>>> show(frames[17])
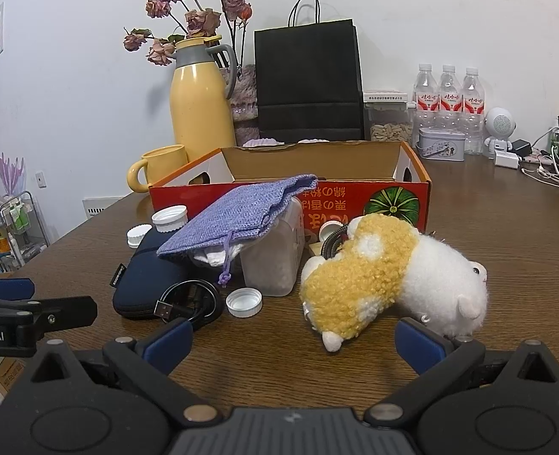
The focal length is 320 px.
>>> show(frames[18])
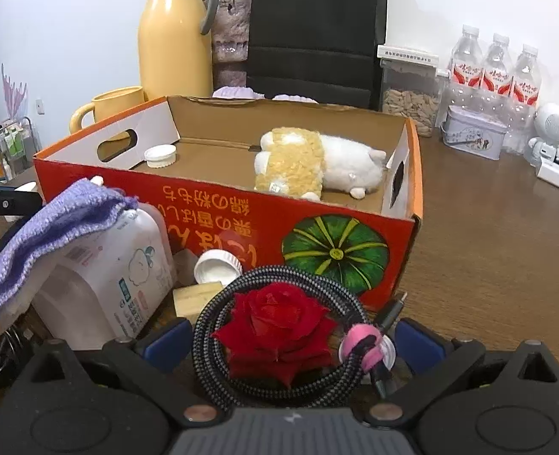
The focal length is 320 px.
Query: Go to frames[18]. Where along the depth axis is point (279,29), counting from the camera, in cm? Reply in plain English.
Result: Looking through the camera, point (279,29) is about 52.2cm away.
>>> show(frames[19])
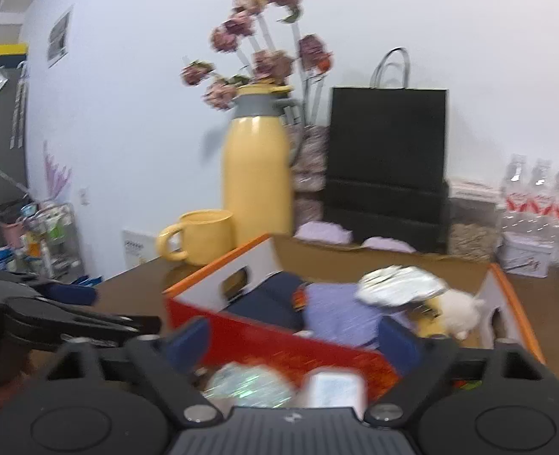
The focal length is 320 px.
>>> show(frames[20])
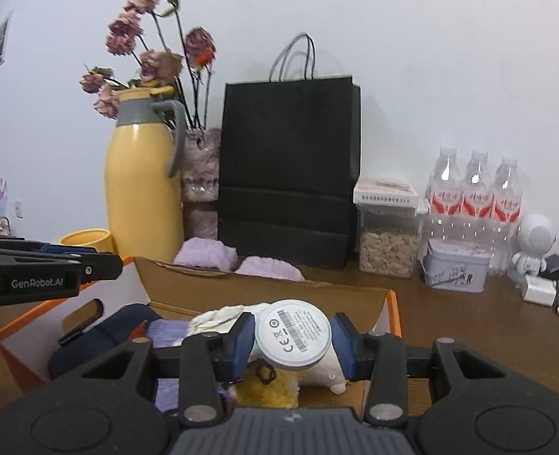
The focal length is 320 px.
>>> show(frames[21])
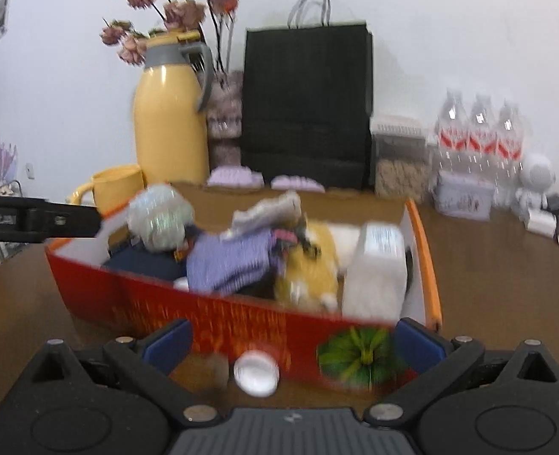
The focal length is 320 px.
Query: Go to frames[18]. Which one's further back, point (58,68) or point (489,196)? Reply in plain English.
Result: Between point (58,68) and point (489,196), the one lying at greater depth is point (58,68).
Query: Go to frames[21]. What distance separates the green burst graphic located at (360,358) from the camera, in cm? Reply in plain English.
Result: The camera depth at the green burst graphic located at (360,358) is 17.6cm.
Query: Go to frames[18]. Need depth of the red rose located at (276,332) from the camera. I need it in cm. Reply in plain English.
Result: The camera is separated from the red rose located at (276,332) by 11.2cm.
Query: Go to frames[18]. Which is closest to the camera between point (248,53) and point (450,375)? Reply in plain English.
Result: When point (248,53) and point (450,375) are compared by distance to the camera, the closer is point (450,375).
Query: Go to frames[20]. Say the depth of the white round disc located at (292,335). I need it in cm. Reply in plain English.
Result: In camera coordinates, the white round disc located at (292,335) has a depth of 14.0cm.
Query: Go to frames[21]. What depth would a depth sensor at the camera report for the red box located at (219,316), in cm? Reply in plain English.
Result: Relative to the camera, the red box located at (219,316) sits at a depth of 19.3cm.
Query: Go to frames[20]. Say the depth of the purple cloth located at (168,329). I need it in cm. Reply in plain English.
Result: Seen from the camera, the purple cloth located at (168,329) lies at a depth of 28.5cm.
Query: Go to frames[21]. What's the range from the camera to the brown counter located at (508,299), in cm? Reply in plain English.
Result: The estimated depth of the brown counter located at (508,299) from the camera is 27.6cm.
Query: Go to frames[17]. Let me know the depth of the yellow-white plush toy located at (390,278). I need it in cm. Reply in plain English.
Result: Along the camera's viewing axis, the yellow-white plush toy located at (390,278) is 20.3cm out.
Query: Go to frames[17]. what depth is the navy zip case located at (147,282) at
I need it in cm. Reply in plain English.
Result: The range from the camera to the navy zip case located at (147,282) is 26.5cm.
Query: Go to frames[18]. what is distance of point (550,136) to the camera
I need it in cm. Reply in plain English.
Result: Point (550,136) is at a depth of 41.5cm.
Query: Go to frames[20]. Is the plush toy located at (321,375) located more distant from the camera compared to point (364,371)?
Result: yes
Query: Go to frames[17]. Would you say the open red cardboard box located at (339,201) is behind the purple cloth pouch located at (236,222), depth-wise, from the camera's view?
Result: yes
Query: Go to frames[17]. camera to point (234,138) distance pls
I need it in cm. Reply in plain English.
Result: Point (234,138) appears at a camera distance of 71.4cm.
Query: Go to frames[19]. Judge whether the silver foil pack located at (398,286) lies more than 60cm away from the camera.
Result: no
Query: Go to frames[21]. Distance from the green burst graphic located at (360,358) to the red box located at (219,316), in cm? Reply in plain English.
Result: The real-world distance between the red box located at (219,316) and the green burst graphic located at (360,358) is approximately 9.1cm.
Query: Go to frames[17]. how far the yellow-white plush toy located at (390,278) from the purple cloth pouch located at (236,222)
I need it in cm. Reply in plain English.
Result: The yellow-white plush toy located at (390,278) and the purple cloth pouch located at (236,222) sit about 11.2cm from each other.
